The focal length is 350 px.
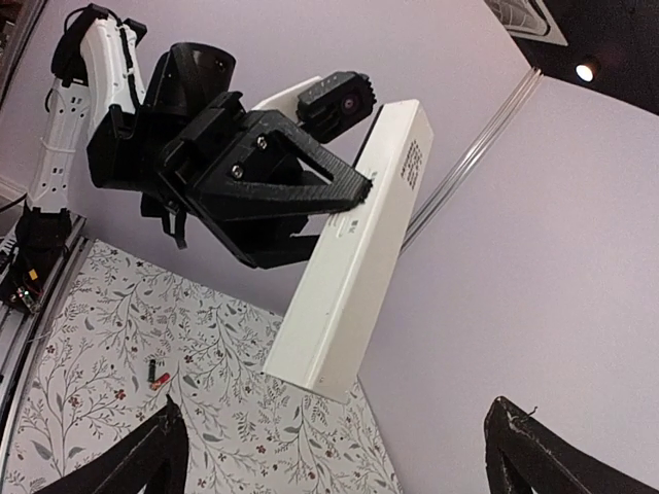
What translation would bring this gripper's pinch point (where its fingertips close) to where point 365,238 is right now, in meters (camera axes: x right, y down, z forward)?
(0.012, -0.055, 0.043)

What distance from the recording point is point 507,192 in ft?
2.441

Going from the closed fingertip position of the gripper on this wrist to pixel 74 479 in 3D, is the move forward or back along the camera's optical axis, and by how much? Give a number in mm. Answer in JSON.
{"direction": "back", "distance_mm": 44}

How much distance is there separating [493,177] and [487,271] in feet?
0.801

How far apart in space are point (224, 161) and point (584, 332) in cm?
62.7

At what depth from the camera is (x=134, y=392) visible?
0.450 m

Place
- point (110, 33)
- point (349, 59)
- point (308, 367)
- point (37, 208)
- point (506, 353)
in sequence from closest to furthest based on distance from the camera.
point (308, 367) → point (110, 33) → point (37, 208) → point (506, 353) → point (349, 59)

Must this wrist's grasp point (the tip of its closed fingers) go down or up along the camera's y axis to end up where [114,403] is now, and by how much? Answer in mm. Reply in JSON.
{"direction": "down", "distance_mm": 180}

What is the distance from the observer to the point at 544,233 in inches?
24.93

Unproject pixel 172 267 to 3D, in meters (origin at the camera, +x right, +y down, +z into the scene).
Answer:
(-0.379, 0.053, 0.782)

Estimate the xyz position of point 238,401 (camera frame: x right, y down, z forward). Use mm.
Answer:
(-166, 282, 574)

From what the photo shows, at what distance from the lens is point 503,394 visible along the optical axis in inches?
22.36

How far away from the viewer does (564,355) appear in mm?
507

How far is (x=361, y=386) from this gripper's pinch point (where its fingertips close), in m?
0.820

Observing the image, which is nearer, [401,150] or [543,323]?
[401,150]

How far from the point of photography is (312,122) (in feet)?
0.722

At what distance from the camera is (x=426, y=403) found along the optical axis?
68.8 centimetres

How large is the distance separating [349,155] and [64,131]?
22.53 inches

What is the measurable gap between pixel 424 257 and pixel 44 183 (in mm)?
820

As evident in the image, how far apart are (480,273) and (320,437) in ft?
1.583

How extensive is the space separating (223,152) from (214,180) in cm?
2.0

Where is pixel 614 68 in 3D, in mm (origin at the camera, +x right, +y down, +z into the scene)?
(2055, -1281, 1744)

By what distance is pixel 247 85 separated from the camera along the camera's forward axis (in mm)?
624

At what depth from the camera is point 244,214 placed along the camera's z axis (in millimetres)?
162

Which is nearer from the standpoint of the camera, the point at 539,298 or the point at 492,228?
the point at 539,298

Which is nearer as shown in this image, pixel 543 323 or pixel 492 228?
pixel 543 323

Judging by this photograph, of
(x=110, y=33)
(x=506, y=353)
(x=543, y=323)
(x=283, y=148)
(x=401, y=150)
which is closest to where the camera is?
(x=401, y=150)
